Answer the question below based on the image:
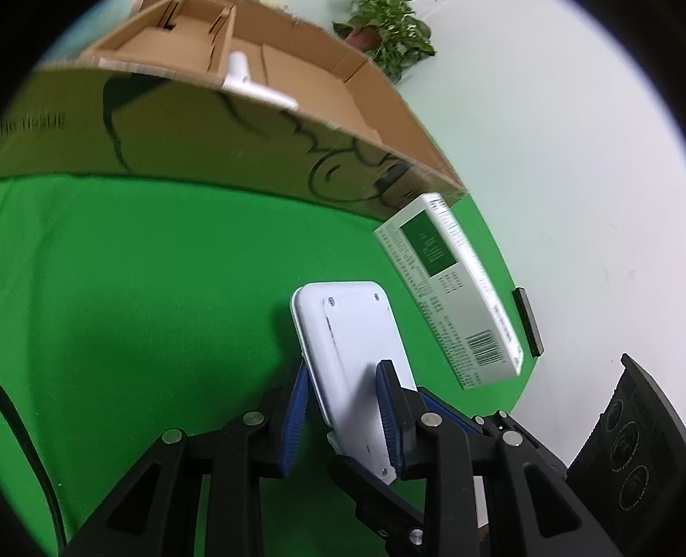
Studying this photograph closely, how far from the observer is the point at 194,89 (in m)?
0.09

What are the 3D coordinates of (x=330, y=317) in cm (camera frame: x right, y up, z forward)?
(-0.6, -1.7, 11.9)

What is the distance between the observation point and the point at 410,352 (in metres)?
0.20

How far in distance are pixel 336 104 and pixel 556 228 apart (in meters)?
0.59

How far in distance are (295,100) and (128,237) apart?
25.6 centimetres

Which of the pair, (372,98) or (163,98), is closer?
(163,98)

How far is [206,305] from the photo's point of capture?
119 mm

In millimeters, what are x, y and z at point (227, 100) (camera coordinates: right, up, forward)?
(-54, 85, 100)

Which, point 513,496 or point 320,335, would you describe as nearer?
point 513,496

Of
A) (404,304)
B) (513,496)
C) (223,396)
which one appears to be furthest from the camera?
(404,304)

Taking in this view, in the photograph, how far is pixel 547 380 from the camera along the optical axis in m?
0.52

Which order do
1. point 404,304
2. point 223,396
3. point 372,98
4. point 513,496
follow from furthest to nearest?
1. point 372,98
2. point 404,304
3. point 223,396
4. point 513,496

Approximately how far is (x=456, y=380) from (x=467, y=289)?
0.306ft

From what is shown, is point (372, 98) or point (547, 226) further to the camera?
point (547, 226)

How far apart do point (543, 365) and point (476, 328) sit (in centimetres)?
55.8

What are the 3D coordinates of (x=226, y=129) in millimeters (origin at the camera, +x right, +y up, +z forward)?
(-59, 78, 116)

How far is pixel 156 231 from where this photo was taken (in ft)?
0.38

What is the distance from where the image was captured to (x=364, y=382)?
0.386 ft

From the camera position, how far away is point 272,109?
115 mm

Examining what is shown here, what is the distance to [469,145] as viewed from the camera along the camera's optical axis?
27.50 inches

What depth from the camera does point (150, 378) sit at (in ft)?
0.28

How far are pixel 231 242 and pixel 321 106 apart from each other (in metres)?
0.26

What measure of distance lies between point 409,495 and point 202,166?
245mm
